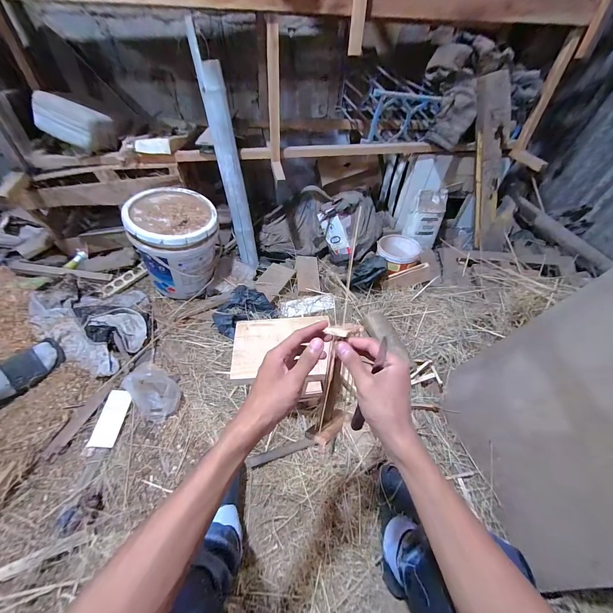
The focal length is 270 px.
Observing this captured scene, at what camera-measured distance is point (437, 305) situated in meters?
1.036

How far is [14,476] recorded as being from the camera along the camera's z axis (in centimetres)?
68.0

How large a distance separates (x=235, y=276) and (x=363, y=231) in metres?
0.623

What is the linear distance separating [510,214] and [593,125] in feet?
1.703

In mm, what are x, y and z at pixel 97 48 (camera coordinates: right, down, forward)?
(-891, -1096, 1169)

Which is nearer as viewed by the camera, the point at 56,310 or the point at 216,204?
the point at 56,310

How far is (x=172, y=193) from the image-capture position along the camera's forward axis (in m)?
1.028

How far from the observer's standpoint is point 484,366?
2.554 ft

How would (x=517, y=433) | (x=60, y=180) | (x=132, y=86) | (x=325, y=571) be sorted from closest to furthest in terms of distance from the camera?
1. (x=325, y=571)
2. (x=517, y=433)
3. (x=60, y=180)
4. (x=132, y=86)

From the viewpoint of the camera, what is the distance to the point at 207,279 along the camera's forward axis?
1.128 metres

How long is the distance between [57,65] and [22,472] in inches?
59.15

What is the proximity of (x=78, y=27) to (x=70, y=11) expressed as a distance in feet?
0.140

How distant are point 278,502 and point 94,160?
4.105 feet

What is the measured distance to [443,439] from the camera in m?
0.801

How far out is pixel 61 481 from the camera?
70.5cm

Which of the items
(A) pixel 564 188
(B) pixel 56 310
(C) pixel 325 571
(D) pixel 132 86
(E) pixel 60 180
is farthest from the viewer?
(A) pixel 564 188

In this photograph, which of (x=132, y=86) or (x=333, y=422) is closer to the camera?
(x=333, y=422)

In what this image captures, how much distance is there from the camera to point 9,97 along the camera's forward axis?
1015mm

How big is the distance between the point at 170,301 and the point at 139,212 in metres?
0.357

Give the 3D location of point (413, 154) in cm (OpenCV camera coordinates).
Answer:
(45.3, -64.3, 116.1)

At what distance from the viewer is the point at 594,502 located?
0.569 meters

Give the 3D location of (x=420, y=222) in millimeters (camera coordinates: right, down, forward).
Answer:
(538, -395, 1291)

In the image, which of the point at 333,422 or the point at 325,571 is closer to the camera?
the point at 333,422
